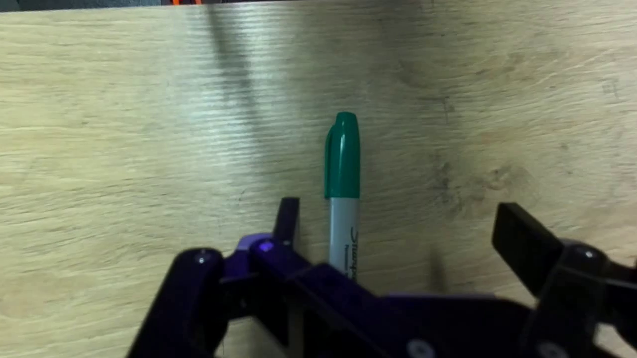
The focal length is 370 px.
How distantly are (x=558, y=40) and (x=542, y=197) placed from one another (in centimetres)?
11.2

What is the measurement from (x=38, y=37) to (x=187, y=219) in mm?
142

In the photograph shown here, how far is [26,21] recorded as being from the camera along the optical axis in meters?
0.220

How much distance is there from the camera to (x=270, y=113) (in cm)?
23.0

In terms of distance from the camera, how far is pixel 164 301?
91 millimetres

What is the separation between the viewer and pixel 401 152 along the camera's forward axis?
23.7 cm

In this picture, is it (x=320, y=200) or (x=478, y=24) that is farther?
(x=478, y=24)

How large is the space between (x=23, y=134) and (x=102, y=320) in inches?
4.66

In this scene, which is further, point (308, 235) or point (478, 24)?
point (478, 24)

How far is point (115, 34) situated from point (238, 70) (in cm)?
7.7

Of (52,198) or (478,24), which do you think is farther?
(478,24)

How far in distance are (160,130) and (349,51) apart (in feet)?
0.424

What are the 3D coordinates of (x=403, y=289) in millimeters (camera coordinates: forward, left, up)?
(228, -51, -68)

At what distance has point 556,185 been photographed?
245 mm

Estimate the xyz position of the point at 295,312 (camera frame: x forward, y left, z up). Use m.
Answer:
(0.097, 0.007, -0.035)

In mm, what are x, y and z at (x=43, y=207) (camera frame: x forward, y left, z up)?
(211, 161, -16)

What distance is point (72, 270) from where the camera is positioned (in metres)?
0.209

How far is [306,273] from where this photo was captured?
95 mm

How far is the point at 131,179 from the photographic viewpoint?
21.8 centimetres

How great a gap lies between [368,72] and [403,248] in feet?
0.382

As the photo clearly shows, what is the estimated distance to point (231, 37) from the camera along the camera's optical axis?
233mm
